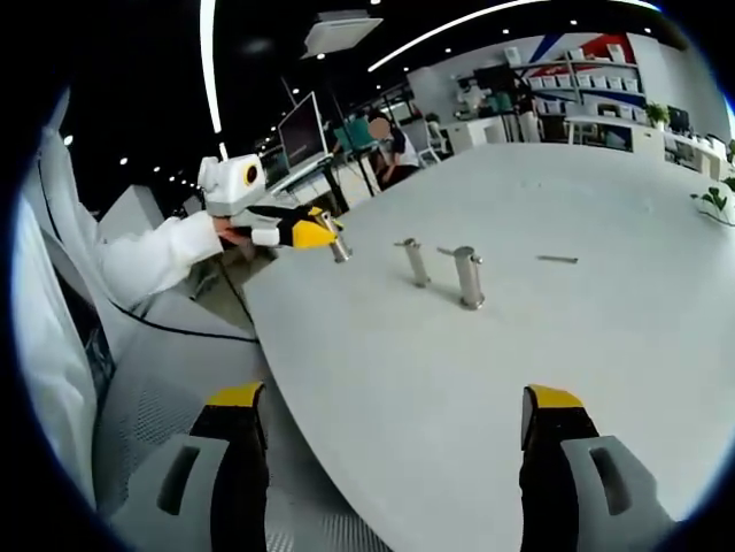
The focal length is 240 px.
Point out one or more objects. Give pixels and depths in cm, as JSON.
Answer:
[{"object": "white sleeve", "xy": [173, 259], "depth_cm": 24.9}]

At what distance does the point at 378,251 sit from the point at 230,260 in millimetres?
4426

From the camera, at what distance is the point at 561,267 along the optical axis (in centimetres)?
23.0

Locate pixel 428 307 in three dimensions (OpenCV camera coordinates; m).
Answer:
(0.052, 0.028, 0.266)

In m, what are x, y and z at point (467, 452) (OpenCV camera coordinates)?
(0.060, 0.118, 0.132)

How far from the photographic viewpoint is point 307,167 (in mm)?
677

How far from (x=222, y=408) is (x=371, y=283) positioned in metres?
0.284

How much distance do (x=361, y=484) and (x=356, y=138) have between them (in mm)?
2099

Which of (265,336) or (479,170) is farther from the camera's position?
(479,170)

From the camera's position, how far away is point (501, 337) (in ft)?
0.651

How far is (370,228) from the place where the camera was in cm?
52.7

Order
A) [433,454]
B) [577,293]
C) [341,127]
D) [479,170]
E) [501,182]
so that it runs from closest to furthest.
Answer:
[433,454] → [577,293] → [501,182] → [479,170] → [341,127]

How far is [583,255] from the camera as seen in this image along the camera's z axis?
22.5 cm

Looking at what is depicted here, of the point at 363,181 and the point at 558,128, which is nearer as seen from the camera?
the point at 363,181

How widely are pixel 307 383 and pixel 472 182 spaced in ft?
1.868

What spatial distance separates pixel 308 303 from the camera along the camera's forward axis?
1.210 ft

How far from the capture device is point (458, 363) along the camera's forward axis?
19.6 cm

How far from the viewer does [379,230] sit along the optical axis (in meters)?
0.494
